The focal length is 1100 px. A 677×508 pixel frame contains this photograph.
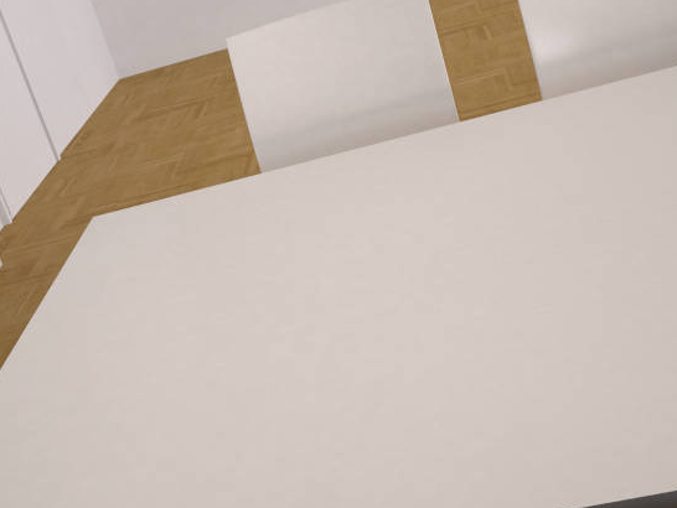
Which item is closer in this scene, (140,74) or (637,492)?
(637,492)

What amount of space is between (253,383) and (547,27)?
4.37 feet

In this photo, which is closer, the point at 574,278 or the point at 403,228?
the point at 574,278

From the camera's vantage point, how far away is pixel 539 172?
1.83 m

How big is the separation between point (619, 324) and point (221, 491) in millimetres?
510

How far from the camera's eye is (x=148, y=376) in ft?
5.11

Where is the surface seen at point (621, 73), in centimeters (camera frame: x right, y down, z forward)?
(63, -40, 248)

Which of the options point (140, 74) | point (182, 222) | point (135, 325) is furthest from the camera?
point (140, 74)

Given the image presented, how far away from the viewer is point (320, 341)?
1511 mm

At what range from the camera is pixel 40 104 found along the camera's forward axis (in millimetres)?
5641

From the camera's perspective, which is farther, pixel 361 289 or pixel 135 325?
pixel 135 325

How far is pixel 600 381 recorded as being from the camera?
1.25m

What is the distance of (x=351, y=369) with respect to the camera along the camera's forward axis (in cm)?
142

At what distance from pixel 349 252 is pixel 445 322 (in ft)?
1.07

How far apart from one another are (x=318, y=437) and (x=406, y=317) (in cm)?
27

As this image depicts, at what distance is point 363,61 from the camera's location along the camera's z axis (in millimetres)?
2523

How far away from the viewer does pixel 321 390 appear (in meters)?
1.39

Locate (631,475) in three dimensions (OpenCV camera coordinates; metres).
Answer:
(0.28, 0.21, 1.10)

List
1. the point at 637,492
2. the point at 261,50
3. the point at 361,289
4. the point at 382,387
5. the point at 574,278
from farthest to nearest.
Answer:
1. the point at 261,50
2. the point at 361,289
3. the point at 574,278
4. the point at 382,387
5. the point at 637,492

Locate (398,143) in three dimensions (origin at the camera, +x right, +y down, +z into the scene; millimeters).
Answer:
(117, -217, 2156)

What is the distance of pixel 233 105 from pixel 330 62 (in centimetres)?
317

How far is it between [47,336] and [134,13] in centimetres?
547

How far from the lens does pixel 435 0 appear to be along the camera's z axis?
650 cm
